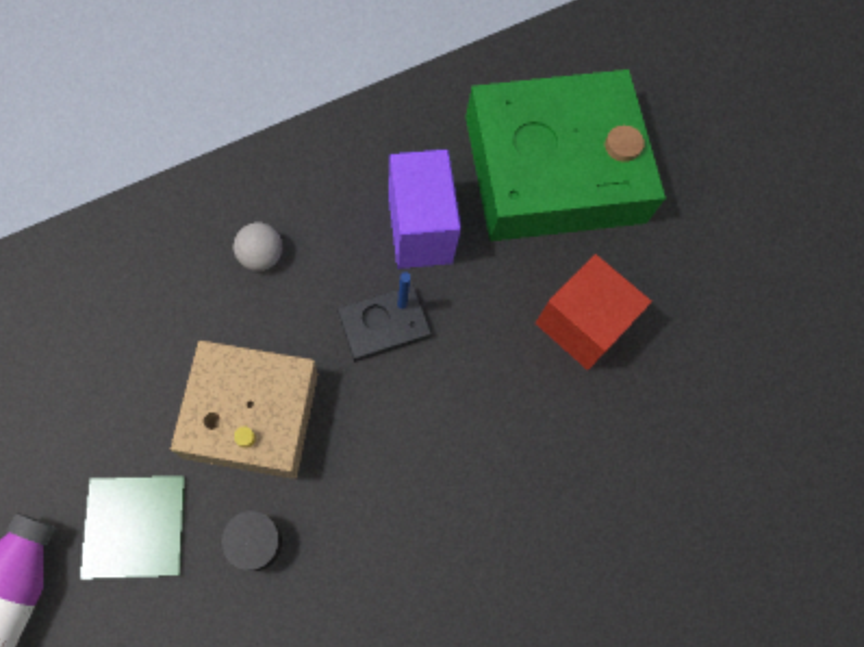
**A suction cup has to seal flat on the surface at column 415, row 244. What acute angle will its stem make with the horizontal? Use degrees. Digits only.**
1

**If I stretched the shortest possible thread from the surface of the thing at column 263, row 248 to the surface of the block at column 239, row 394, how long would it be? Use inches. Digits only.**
2.9

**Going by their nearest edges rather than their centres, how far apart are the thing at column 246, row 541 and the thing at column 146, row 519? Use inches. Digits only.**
1.4

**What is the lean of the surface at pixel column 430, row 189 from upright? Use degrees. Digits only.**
90

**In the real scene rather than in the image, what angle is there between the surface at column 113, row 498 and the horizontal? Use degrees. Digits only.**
0

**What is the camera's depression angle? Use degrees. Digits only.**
72

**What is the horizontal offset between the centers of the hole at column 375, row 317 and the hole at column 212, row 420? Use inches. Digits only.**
6.0

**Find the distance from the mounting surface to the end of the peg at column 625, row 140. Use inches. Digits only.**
0.3

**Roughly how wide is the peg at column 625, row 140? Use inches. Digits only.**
1.2

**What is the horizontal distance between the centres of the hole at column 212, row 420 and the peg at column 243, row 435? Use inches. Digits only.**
1.1

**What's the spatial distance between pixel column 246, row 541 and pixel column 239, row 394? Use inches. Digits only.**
4.1

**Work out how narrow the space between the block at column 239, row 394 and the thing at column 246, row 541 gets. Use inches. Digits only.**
1.2

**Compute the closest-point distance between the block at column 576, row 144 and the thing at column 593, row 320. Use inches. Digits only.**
1.7

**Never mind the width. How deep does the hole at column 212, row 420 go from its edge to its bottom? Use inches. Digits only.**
0.7

